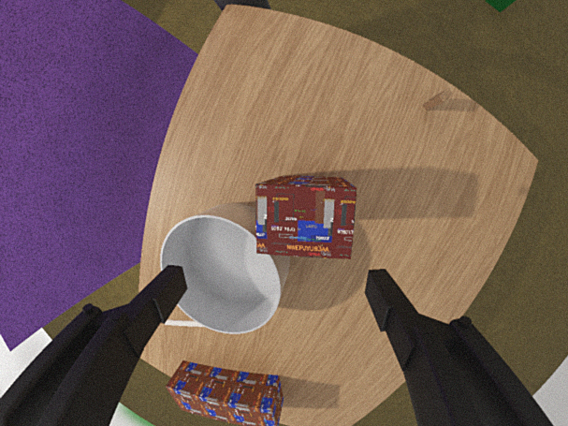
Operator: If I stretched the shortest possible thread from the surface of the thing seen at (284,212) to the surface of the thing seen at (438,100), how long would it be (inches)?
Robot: 6.6 inches
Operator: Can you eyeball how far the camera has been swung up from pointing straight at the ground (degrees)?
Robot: 15 degrees
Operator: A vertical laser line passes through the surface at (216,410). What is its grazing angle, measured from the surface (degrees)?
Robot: 90 degrees
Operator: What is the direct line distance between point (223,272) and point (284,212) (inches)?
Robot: 9.2 inches
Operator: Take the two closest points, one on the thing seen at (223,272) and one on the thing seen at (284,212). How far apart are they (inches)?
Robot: 0.6 inches
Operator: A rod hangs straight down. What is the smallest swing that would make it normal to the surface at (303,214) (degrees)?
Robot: 0 degrees
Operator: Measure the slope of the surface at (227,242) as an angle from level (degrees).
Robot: 0 degrees
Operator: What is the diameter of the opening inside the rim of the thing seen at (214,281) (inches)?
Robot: 6.8 inches
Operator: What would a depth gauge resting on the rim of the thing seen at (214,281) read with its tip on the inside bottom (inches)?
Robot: 3.2 inches
